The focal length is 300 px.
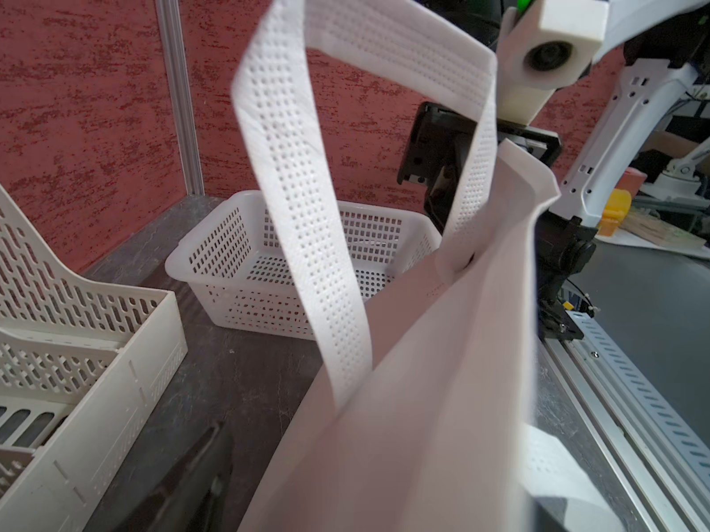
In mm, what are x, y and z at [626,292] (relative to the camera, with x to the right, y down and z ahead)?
(527, 49, 619)

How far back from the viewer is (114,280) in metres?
0.441

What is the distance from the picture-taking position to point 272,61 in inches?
2.58

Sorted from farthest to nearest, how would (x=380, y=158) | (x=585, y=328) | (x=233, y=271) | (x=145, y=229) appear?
(x=380, y=158), (x=145, y=229), (x=585, y=328), (x=233, y=271)

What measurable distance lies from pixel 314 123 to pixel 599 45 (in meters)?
0.149

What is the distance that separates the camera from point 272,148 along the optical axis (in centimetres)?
7.1

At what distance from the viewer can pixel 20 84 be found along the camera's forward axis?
35.6cm

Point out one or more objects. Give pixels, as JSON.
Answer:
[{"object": "floppy handles", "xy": [305, 208]}]

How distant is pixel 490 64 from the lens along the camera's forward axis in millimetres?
100

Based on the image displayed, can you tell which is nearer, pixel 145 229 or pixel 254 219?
pixel 254 219

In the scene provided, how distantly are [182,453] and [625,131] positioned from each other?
2.038 ft

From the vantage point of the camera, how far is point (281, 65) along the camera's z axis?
67 millimetres

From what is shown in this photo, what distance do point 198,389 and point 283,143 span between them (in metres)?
0.338

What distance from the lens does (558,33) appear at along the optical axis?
138 mm

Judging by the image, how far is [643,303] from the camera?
595mm

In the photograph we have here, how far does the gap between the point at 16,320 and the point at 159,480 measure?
27.8cm

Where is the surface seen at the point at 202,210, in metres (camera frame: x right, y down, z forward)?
(-0.351, -0.119, 0.665)

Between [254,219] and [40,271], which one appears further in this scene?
[254,219]
